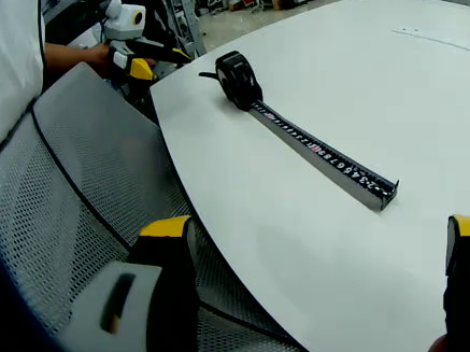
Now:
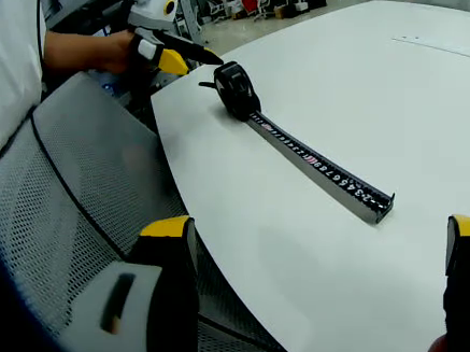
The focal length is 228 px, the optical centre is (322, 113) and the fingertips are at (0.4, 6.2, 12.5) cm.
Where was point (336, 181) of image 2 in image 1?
[340, 169]
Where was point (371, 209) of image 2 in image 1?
[376, 196]
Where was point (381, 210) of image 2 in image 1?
[385, 197]
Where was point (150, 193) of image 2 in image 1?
[151, 184]
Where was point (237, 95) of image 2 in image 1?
[239, 84]
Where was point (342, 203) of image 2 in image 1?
[346, 191]
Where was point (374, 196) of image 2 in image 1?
[378, 183]
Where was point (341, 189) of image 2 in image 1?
[345, 177]
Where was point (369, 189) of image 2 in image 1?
[373, 177]
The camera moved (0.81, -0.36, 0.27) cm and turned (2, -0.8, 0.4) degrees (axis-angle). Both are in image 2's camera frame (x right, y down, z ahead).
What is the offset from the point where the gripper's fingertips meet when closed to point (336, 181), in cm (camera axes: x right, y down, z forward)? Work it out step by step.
Match in image 1: (340, 169)
Lens distortion: small
Corrected for the turn = (340, 169) rotated by (-2, 0.8, -0.4) degrees = (344, 177)
Parallax in x = 344 - 336 = 8 px, too small to triangulate
Estimated depth ≈ 22.2 cm
Right of the camera ≈ 1.4 cm
Down from the camera ≈ 6.9 cm
Offset = (right, down, depth) - fingertips = (1.4, 6.9, 22.2) - (0.4, 6.2, 12.5) = (1.0, 0.7, 9.7) cm
Would the fingertips close on that exact spot? no
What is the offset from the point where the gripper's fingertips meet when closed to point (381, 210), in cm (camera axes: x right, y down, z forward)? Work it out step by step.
Match in image 1: (385, 197)
Lens distortion: too large to triangulate
Estimated depth ≈ 18.2 cm
Right of the camera ≈ 5.1 cm
Down from the camera ≈ 8.5 cm
Offset = (right, down, depth) - fingertips = (5.1, 8.5, 18.2) - (0.4, 6.2, 12.5) = (4.7, 2.3, 5.7) cm
Would the fingertips close on that exact spot? no
